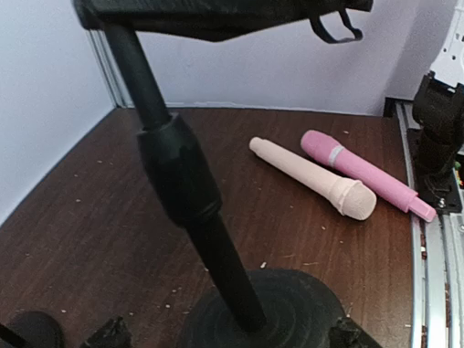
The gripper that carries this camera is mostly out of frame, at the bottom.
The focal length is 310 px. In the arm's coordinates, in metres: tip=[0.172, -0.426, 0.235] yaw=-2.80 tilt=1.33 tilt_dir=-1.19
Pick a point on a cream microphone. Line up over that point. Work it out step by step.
Cream microphone: at (350, 196)
Going straight down, the gripper lands: below the picture
Error right in the picture ≈ 0.124 m
Error up in the picture ≈ 0.231 m
Picture right, in the arm's axes = (cos(yaw), sin(yaw)) = (cos(-2.80), sin(-2.80)) = (-0.942, -0.335)
Picture up, in the arm's axes = (-sin(yaw), cos(yaw)) = (0.335, -0.942)
Move = error right × picture right + error up × picture up = 0.124 × (-0.942, -0.335) + 0.231 × (0.335, -0.942) = (-0.039, -0.259) m
New position = tip + move = (0.172, -0.426) + (-0.039, -0.259) = (0.133, -0.685) m
Distance to move = √((-0.039)² + (-0.259)²) = 0.262 m
Already lined up (within 0.02 m)? 0.262 ≥ 0.02, so no
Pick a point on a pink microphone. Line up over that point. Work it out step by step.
Pink microphone: at (321, 146)
Going straight down, the gripper lands: below the picture
Error right in the picture ≈ 0.115 m
Error up in the picture ≈ 0.347 m
Picture right, in the arm's axes = (cos(yaw), sin(yaw)) = (cos(-2.80), sin(-2.80)) = (-0.942, -0.335)
Picture up, in the arm's axes = (-sin(yaw), cos(yaw)) = (0.335, -0.942)
Move = error right × picture right + error up × picture up = 0.115 × (-0.942, -0.335) + 0.347 × (0.335, -0.942) = (0.008, -0.365) m
New position = tip + move = (0.172, -0.426) + (0.008, -0.365) = (0.180, -0.791) m
Distance to move = √(0.008² + (-0.365)²) = 0.365 m
Already lined up (within 0.02 m)? 0.365 ≥ 0.02, so no
